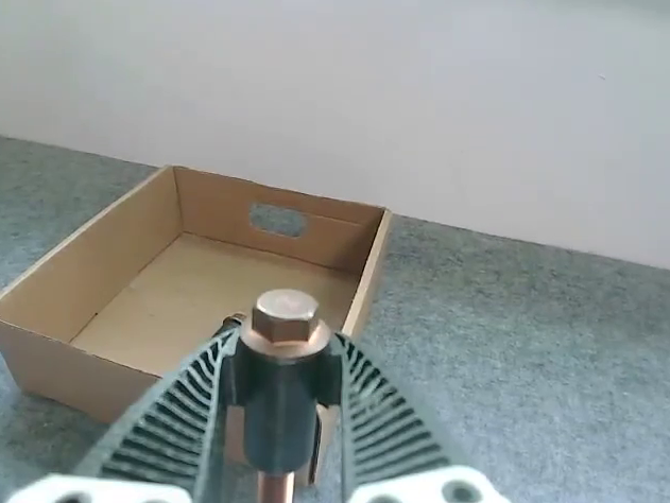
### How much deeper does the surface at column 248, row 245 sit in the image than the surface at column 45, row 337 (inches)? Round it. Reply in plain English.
Seen from the camera, the surface at column 248, row 245 lies further off than the surface at column 45, row 337 by about 7 inches.

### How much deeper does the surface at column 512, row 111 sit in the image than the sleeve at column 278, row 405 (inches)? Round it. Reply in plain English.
Seen from the camera, the surface at column 512, row 111 lies further off than the sleeve at column 278, row 405 by about 11 inches.

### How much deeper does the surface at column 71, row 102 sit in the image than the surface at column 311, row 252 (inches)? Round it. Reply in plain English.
Seen from the camera, the surface at column 71, row 102 lies further off than the surface at column 311, row 252 by about 4 inches.

